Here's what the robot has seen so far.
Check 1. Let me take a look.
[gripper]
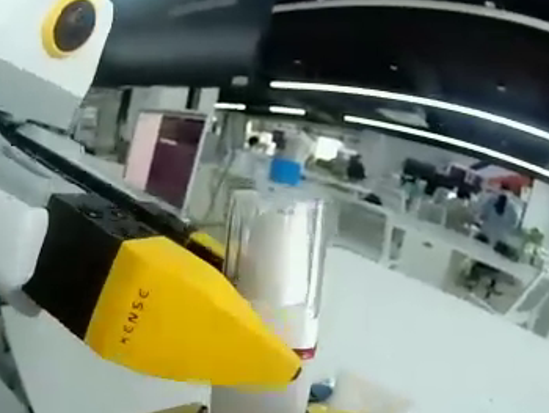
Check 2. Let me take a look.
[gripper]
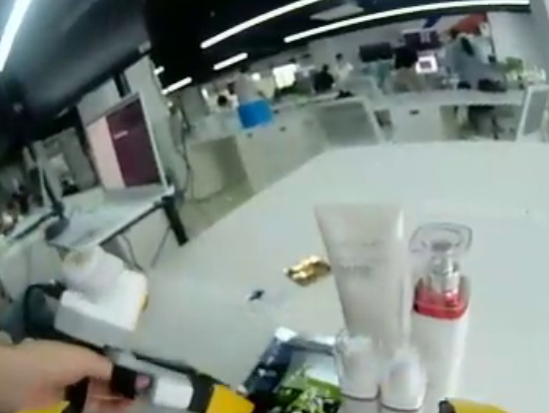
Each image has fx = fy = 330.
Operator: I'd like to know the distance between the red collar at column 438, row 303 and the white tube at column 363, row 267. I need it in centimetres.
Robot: Approximately 6 centimeters.
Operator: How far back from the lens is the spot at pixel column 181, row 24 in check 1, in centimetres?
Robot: Around 66 centimeters.
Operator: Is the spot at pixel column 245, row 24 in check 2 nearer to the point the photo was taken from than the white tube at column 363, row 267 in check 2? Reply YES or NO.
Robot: NO
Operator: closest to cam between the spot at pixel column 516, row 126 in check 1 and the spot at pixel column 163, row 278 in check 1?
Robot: I'd say the spot at pixel column 163, row 278 in check 1.
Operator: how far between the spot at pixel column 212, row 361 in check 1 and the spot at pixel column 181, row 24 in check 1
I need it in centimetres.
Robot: I get 77 centimeters.
